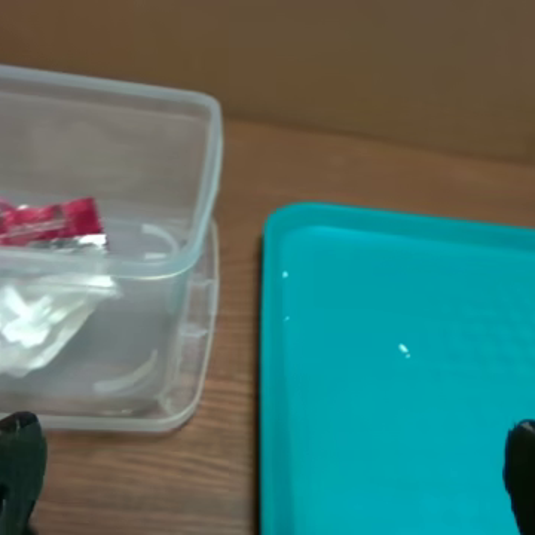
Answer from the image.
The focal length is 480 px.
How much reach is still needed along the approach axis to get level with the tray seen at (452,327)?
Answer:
Something like 0.207 meters.
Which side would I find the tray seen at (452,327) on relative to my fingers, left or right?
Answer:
Right, as far as I can tell.
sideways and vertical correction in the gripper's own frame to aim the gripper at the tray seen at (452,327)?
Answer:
Go 0.118 meters right and 0.108 meters down.
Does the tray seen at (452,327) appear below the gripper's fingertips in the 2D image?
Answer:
No.
